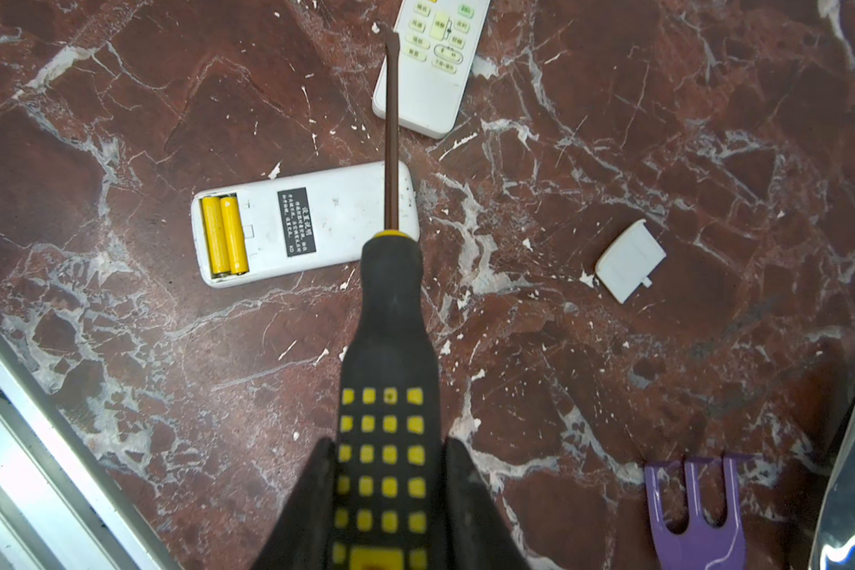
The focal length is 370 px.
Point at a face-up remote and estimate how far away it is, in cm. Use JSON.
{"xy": [443, 9], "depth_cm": 24.0}
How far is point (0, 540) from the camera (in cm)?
21.1
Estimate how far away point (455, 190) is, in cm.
25.3
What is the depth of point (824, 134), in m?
0.29
